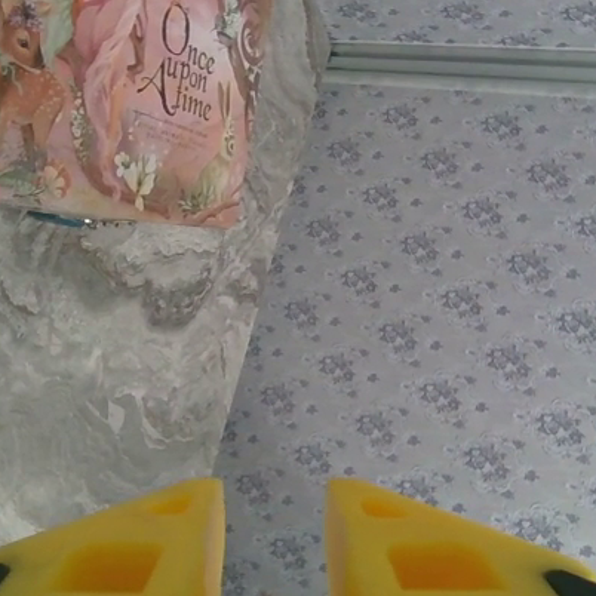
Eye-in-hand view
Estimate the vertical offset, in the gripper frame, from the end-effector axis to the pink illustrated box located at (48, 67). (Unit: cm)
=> up by 4.7
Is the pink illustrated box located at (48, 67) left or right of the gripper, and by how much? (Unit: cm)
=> left by 9.5
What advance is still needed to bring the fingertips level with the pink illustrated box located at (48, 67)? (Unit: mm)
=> 196
